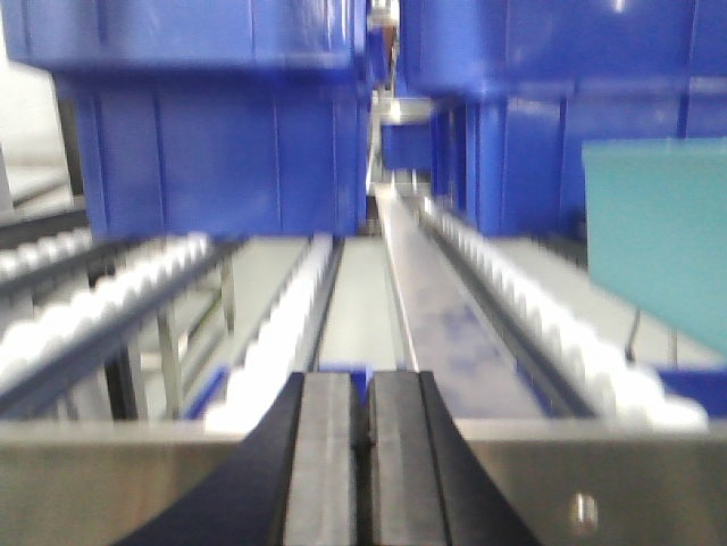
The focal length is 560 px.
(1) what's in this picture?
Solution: a gripper's dark fingers point toward a rack with white roller tracks, with big blue bins behind and a teal one on the right.
(2) Compare the pale blue bin at (659, 232) with the roller lanes at (151, 284): which one is closer to the camera?
Solution: The pale blue bin
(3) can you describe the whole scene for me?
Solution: the view looks along a rack with rows of white rollers running away from the camera between metal rails. large blue plastic bins fill the back, and a teal bin sits on the right. two dark gripper fingers stick up at the bottom, in front of a metal bar across the front of the rack.
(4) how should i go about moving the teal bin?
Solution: grip it firmly and keep it level
